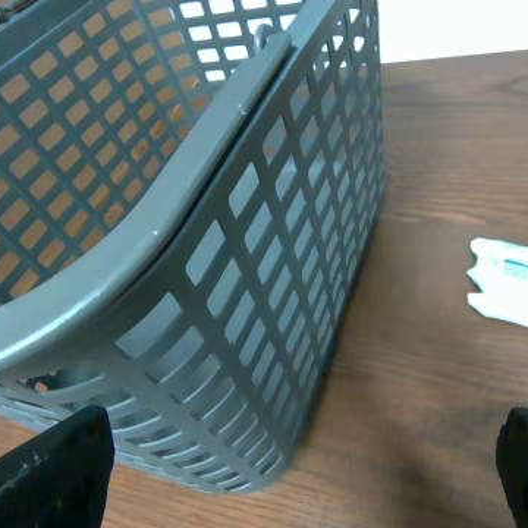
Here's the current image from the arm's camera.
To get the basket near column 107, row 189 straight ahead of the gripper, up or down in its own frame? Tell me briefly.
It's down in the gripper's frame.
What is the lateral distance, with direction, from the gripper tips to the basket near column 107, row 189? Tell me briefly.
Looks like 190 millimetres left.
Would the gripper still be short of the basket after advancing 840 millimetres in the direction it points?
No.
